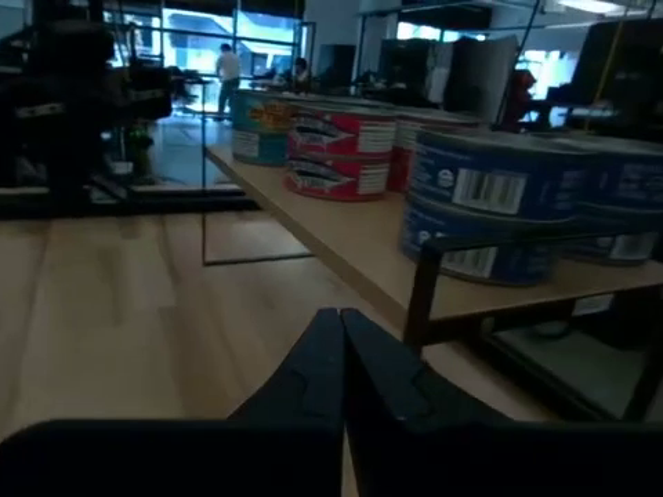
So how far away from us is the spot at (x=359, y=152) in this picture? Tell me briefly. Maybe 0.328 meters.
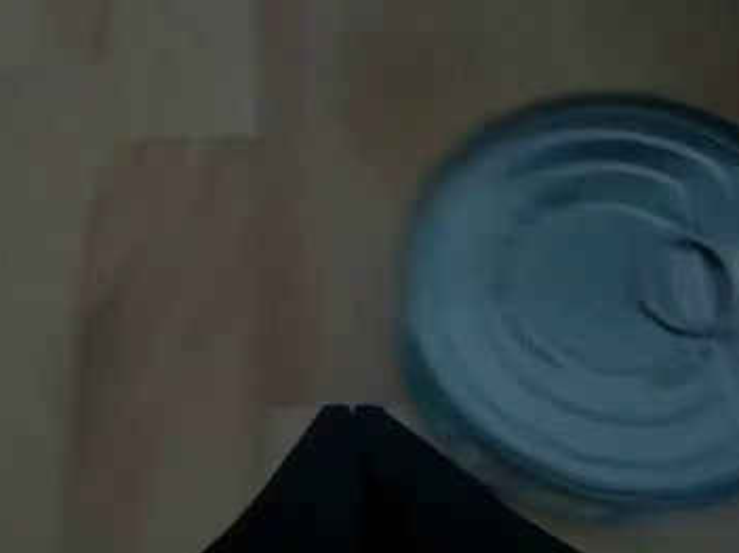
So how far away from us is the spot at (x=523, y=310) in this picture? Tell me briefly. Maybe 0.129 meters.
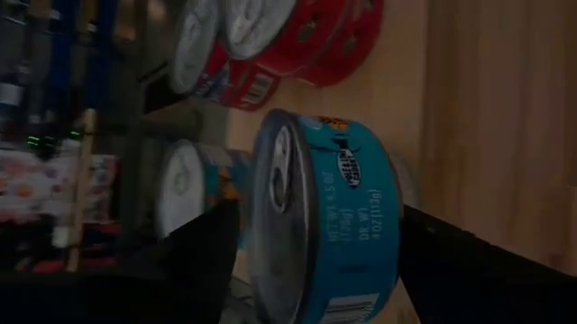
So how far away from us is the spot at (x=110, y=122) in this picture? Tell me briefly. Maybe 2.079 meters.
